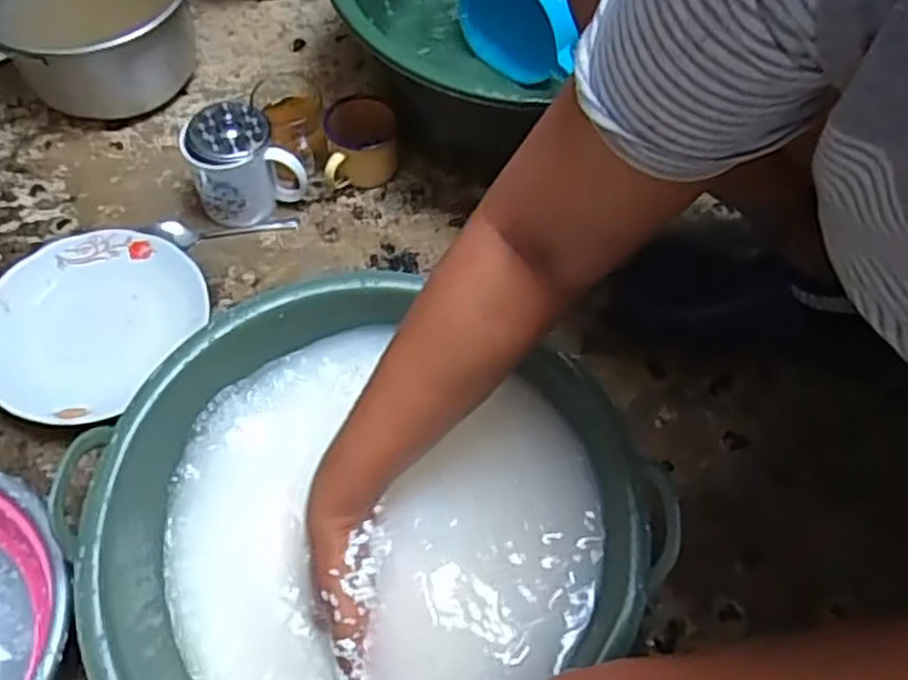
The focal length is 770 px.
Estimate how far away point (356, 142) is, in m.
0.77
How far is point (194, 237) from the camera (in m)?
0.77
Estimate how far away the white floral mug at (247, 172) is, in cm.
76.8
